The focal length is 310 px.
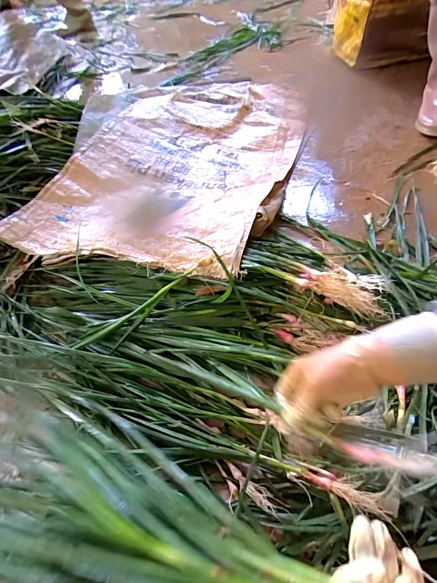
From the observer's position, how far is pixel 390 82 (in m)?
1.12

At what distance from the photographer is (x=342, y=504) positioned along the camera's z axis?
37.1cm

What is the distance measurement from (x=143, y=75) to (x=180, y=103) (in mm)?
581

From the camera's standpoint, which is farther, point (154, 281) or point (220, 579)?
point (154, 281)

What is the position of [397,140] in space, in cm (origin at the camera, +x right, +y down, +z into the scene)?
(49.8, -41.7, 88.7)

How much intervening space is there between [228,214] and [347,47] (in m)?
1.00

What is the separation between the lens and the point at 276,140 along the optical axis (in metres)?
0.94

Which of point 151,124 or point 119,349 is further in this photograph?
point 151,124

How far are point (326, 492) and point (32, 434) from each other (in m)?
0.44

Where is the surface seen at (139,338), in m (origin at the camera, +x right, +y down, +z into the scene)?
(-0.130, 0.078, 0.511)

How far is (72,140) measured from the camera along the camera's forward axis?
851mm

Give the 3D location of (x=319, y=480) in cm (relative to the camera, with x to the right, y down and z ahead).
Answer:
(12.7, 23.7, 38.8)

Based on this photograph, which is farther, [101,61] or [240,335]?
[101,61]

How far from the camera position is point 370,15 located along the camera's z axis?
1.04 meters

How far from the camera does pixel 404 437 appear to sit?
40.2 cm

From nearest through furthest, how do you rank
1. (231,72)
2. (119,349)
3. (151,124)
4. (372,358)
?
(372,358) < (119,349) < (151,124) < (231,72)

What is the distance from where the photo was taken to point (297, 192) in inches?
32.18

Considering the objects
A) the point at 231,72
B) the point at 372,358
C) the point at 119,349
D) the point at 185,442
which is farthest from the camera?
the point at 231,72

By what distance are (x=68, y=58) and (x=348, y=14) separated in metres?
1.23

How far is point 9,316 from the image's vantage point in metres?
0.60

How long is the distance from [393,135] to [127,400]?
98.1 cm

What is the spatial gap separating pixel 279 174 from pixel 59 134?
58.3 centimetres

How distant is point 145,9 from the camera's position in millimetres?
2154
